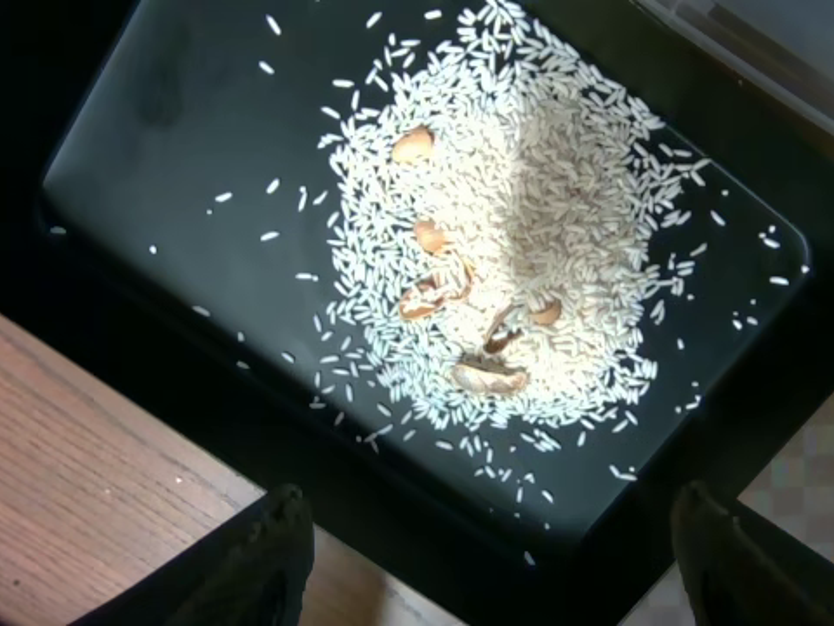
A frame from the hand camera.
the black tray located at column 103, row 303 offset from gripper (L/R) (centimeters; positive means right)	-14.0
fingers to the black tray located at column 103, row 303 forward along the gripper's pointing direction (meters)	0.115
